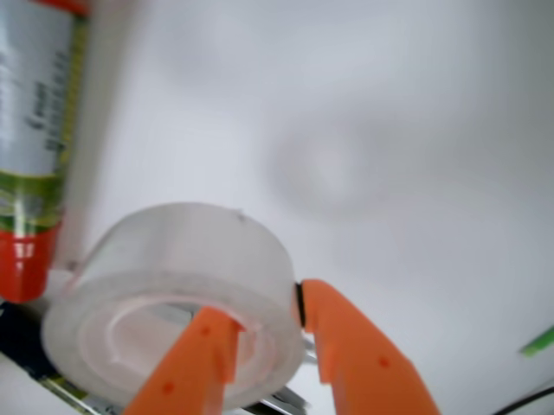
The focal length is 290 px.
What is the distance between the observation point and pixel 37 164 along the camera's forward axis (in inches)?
3.17

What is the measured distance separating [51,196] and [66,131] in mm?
22

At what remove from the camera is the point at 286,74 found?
95mm

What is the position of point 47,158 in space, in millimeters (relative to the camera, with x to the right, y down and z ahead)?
(-66, -15, 81)

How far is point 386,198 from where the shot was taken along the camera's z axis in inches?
5.20

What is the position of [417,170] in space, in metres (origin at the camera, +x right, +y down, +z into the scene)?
(0.056, -0.018, 0.126)

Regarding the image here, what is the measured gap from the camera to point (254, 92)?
0.10 m

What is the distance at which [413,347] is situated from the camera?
0.677ft

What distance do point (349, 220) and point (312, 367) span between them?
11.7 cm

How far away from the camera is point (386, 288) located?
16.6 centimetres

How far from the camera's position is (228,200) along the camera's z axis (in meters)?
0.12

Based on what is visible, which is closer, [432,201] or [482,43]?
[482,43]

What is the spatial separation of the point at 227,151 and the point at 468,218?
0.402 ft

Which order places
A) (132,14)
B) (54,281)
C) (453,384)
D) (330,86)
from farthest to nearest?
(453,384), (54,281), (330,86), (132,14)

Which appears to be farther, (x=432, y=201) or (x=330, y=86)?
(x=432, y=201)

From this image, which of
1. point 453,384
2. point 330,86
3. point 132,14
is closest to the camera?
point 132,14

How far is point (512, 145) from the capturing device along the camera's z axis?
0.13 m

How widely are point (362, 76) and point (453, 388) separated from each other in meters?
0.28

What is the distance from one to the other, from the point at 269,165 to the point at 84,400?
5.70 inches

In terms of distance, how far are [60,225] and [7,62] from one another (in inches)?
2.32

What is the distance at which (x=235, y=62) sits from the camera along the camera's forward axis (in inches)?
3.57

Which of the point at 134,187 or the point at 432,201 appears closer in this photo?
the point at 134,187

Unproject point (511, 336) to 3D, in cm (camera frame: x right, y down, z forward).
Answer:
(17.2, 9.6, 22.6)
